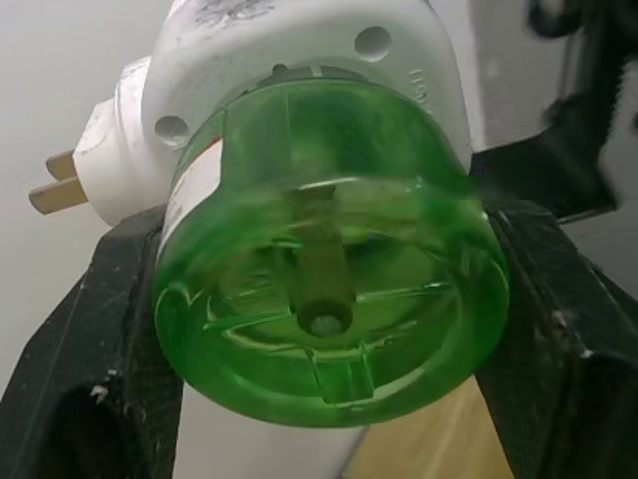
The distance between the camera and the green liquid bottle comes out to seven centimetres.
The physical width of the green liquid bottle comes out to four centimetres.
The depth at the white paper label is eight centimetres.
